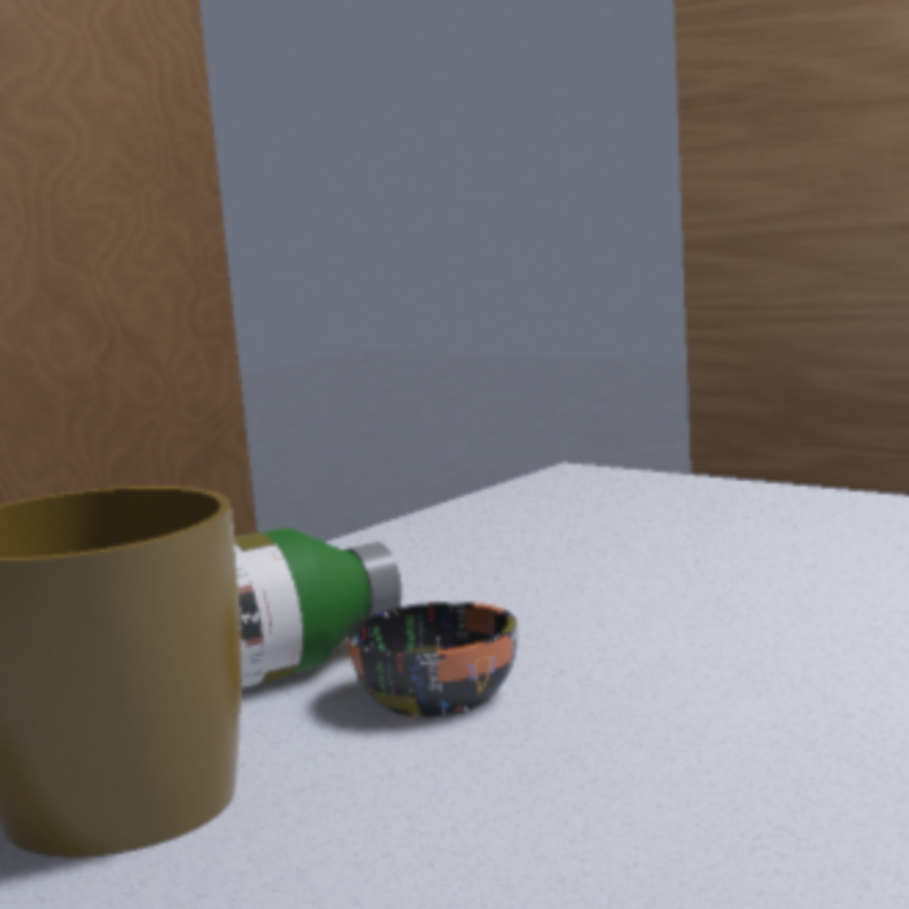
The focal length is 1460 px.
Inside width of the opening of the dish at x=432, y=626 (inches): 2.2 inches
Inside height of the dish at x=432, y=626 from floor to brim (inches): 0.9 inches
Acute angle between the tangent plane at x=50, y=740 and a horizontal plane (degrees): 84°
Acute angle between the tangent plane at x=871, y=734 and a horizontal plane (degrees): 0°
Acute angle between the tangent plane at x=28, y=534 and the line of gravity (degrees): 1°
